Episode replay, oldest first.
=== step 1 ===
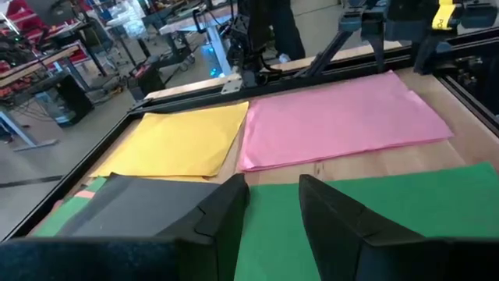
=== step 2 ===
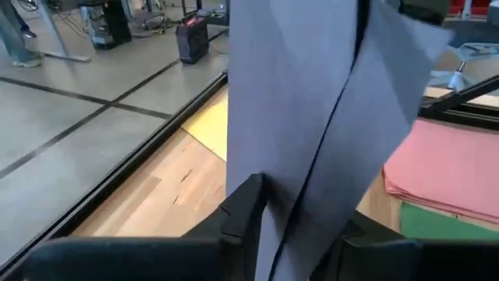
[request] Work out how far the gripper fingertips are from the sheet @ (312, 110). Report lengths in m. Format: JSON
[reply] {"estimate_m": 0.045}
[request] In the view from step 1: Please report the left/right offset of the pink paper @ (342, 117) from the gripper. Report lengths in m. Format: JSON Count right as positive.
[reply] {"right_m": 0.153}
